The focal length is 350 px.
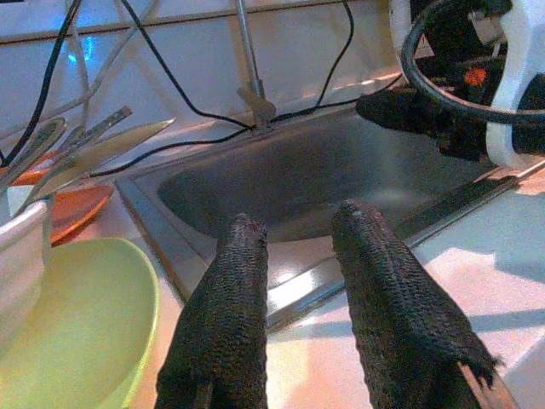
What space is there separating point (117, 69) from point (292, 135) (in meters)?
0.28

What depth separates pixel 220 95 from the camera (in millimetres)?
574

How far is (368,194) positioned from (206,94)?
1.125 ft

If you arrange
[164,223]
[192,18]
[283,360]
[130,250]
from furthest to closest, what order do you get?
[192,18], [164,223], [130,250], [283,360]

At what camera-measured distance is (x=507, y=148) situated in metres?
0.20

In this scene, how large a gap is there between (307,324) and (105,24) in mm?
499

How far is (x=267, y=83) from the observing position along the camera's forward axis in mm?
636

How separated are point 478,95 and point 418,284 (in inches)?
6.99

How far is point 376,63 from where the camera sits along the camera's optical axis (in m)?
0.76

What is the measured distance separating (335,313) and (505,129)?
142 mm

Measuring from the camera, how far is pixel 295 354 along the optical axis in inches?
5.20

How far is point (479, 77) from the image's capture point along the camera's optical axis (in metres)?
0.20

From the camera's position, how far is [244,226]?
92mm

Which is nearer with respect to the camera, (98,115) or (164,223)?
(164,223)

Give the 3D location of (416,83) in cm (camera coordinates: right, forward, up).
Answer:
(6.5, 15.8, 5.6)

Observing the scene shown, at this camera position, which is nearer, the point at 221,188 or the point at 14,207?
the point at 14,207

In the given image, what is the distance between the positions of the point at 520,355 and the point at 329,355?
6.8 cm

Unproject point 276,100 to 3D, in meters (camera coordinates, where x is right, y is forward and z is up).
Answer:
(0.001, 0.655, 0.200)

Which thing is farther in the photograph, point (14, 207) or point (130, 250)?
point (130, 250)

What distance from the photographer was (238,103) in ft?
1.95

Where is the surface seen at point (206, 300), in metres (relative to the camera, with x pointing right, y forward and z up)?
(-0.013, 0.066, -0.018)

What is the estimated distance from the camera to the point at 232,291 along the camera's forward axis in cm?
6.7

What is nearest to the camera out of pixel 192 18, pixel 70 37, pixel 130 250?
pixel 130 250
